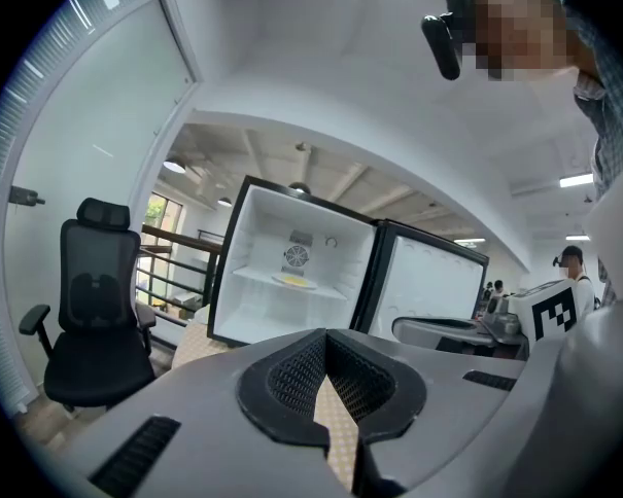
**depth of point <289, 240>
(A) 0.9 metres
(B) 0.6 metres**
B

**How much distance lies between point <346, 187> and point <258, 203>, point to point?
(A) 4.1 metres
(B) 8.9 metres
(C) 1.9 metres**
A

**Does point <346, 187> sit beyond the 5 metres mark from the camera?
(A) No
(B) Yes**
A

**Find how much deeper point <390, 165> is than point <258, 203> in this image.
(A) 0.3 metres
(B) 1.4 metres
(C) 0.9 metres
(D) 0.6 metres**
C

